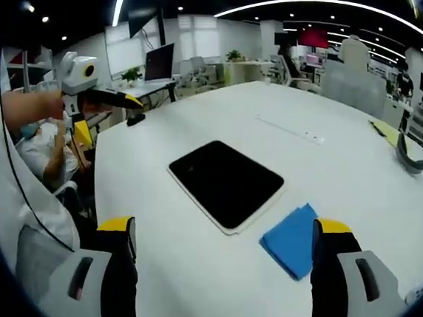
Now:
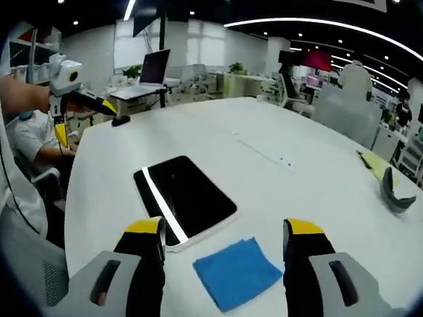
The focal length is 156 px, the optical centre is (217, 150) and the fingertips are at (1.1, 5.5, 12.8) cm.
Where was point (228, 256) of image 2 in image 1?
[289, 225]
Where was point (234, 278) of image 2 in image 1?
[300, 245]
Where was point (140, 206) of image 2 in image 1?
[184, 196]
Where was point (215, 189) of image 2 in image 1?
[259, 166]
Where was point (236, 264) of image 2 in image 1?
[298, 231]
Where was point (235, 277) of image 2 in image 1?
[300, 243]
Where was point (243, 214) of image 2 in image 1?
[291, 185]
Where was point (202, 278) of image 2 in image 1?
[271, 252]
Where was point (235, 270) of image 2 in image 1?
[299, 236]
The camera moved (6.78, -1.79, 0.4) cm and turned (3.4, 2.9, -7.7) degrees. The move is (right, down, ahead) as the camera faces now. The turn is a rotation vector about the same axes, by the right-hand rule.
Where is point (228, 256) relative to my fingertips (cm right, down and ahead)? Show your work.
Same point in image 1: (289, 225)
Lens distortion: too large to triangulate
Depth ≈ 19.6 cm
Right of the camera ≈ 1.7 cm
Down from the camera ≈ 16.1 cm
From the fingertips = (right, down, depth) − fingertips = (1.7, 16.1, 19.6) − (1.1, 5.5, 12.8) = (0.6, 10.6, 6.8) cm
Between the fingers? no
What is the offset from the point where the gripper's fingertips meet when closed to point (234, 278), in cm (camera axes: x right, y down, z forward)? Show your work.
Same point in image 1: (300, 245)
Lens distortion: too large to triangulate
Depth ≈ 16.5 cm
Right of the camera ≈ 2.5 cm
Down from the camera ≈ 18.3 cm
From the fingertips = (right, down, depth) − fingertips = (2.5, 18.3, 16.5) − (1.1, 5.5, 12.8) = (1.4, 12.8, 3.7) cm
Between the fingers? no
